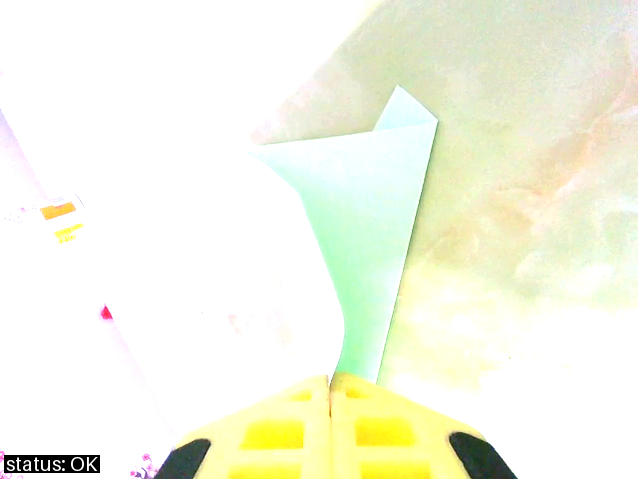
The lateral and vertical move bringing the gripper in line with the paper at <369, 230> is 1.2cm right and 2.7cm up.
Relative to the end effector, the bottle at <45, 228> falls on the left.
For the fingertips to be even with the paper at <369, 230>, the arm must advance 3.6cm.
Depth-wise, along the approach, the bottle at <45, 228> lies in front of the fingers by 30.6cm.
